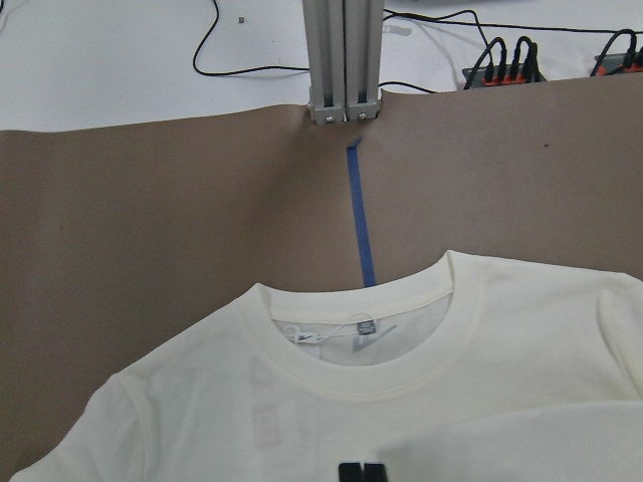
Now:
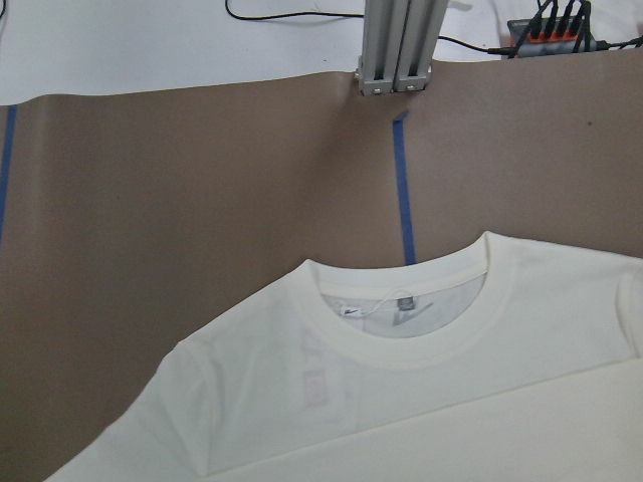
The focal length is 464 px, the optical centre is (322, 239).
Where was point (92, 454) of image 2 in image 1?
out of view
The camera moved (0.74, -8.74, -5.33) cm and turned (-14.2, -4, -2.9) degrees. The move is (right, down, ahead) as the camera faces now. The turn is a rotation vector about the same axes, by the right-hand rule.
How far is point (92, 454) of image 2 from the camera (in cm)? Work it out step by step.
Same point in image 1: out of view, so can't triangulate
Depth by eye ≈ 39.6 cm
